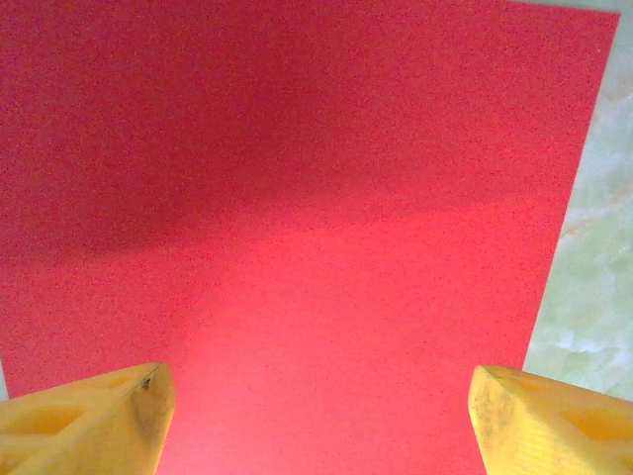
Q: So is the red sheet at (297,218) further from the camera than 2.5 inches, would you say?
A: Yes.
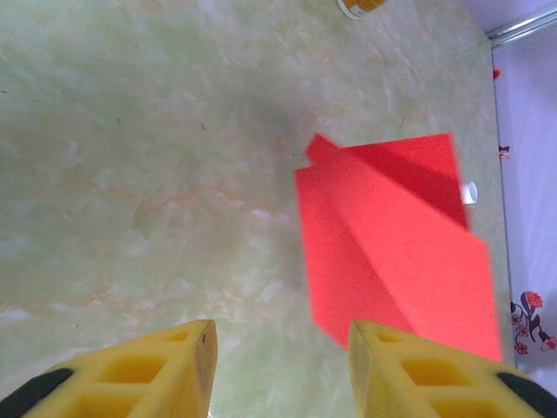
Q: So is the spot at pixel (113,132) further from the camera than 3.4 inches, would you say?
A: Yes.
